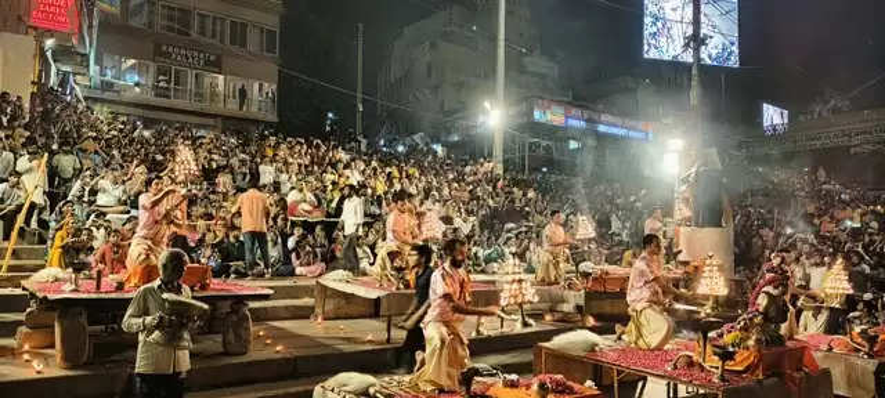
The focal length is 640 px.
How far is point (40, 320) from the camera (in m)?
7.32
